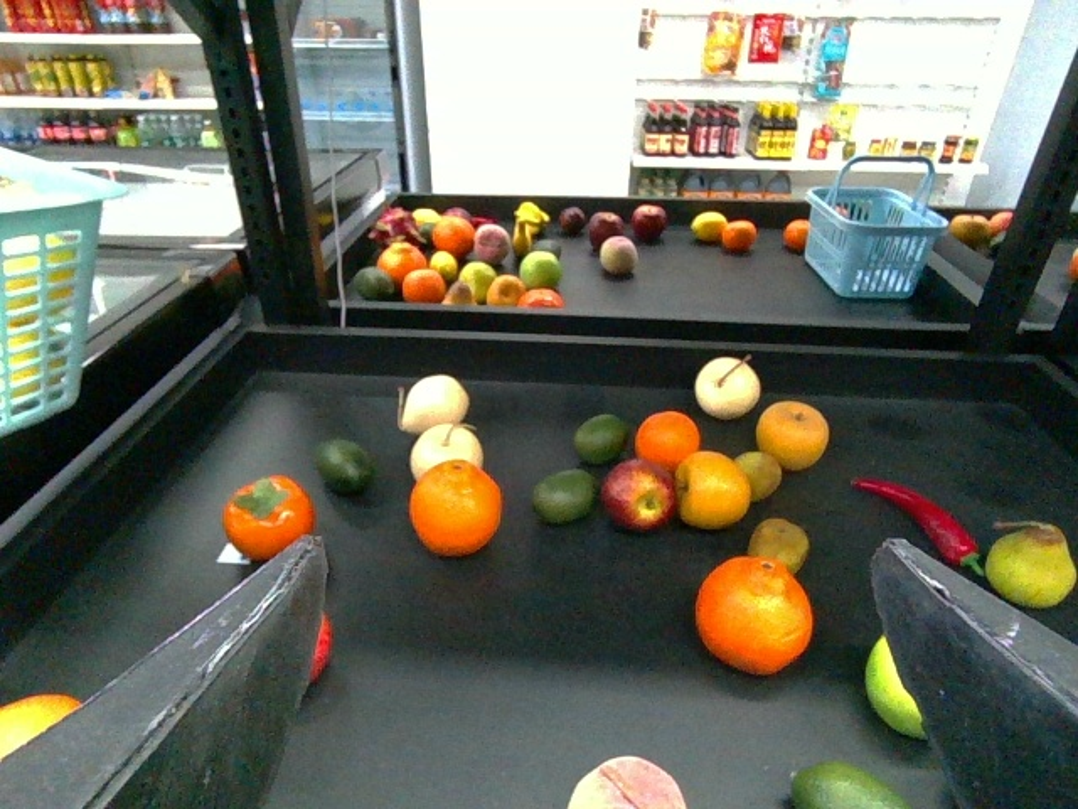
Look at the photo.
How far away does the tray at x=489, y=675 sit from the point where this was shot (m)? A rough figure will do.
Approximately 0.60 meters

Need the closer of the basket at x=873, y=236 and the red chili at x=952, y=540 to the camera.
The red chili

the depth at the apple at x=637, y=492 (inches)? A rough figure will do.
Approximately 29 inches

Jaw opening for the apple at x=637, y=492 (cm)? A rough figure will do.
Approximately 8 centimeters

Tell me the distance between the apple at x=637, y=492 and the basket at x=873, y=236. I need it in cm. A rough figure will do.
Approximately 106 centimeters

